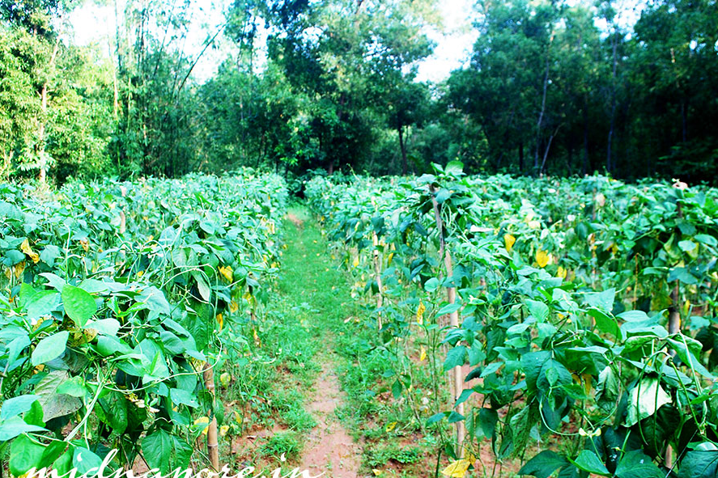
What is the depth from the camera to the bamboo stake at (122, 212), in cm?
295.7
